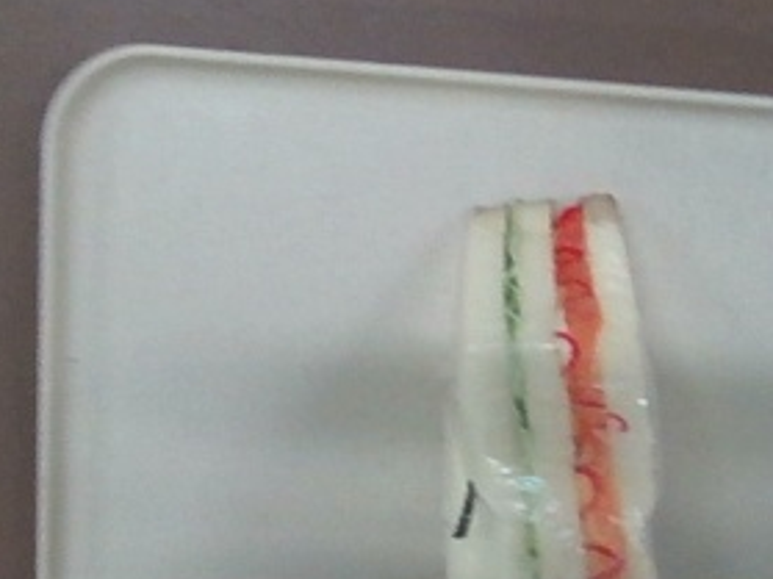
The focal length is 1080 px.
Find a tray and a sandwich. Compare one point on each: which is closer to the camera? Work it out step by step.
Tray: at (242, 278), depth ≈ 35.6 cm
Sandwich: at (561, 430), depth ≈ 32.2 cm
Depths: 32.2 < 35.6
Closer: sandwich
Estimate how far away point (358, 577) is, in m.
0.376
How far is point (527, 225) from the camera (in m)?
0.341
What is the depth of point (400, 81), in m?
0.340
